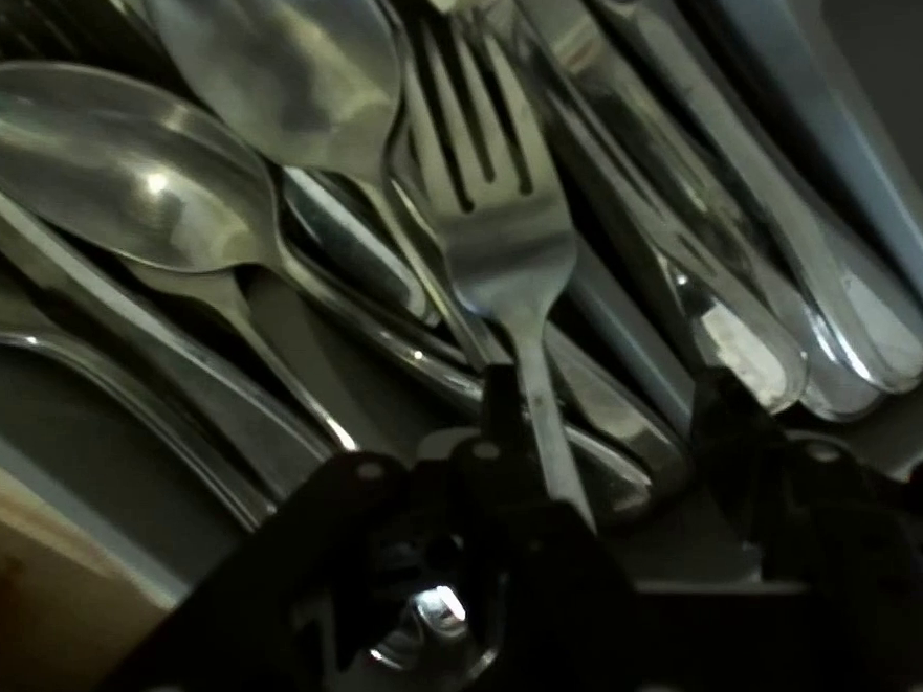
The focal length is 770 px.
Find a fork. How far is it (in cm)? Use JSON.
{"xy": [511, 272], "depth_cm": 15.4}
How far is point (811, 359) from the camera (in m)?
0.188
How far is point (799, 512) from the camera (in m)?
0.105
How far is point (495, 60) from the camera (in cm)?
15.6
